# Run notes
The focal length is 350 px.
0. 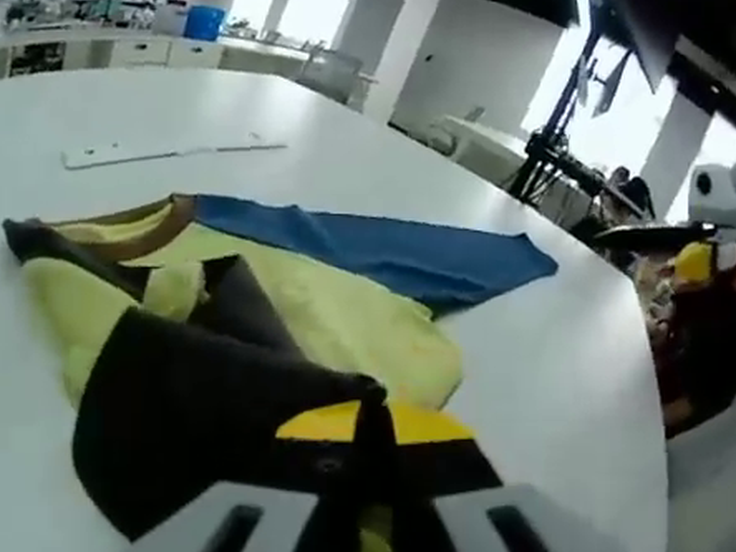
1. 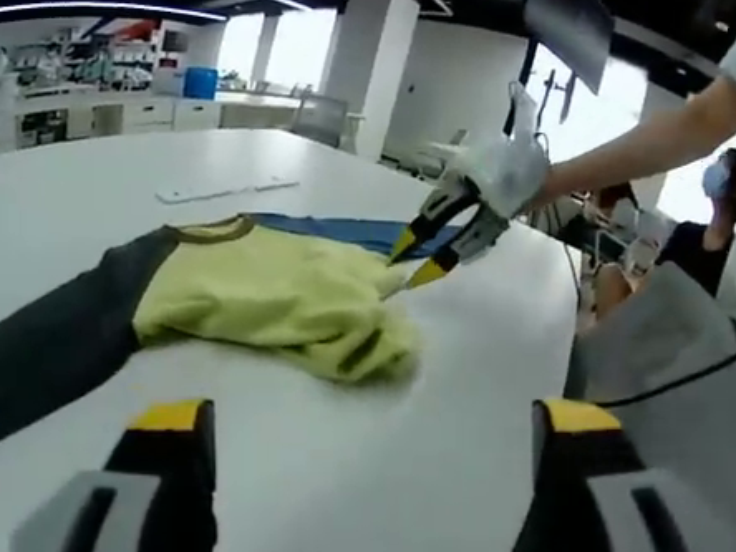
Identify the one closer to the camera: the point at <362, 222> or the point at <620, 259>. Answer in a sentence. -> The point at <362, 222> is nearer the lens.
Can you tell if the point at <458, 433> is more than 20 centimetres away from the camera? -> Yes
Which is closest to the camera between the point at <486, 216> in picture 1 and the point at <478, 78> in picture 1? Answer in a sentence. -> Pretty sure it's the point at <486, 216> in picture 1.
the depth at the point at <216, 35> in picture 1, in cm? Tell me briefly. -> Depth: 572.6 centimetres.
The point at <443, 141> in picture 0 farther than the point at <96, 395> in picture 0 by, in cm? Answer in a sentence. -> I'd say 297.2 centimetres.
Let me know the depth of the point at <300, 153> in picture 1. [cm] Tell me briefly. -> About 96.5 centimetres.
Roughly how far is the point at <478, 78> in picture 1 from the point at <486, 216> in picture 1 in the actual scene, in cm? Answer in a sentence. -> I get 521.3 centimetres.
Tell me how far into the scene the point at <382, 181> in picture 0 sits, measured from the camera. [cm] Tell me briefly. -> 46.5 centimetres from the camera.
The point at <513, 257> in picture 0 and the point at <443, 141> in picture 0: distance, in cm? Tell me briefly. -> Around 297.1 centimetres, point to point.
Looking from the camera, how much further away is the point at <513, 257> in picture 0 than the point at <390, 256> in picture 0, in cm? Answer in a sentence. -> The gap is 10.5 centimetres.
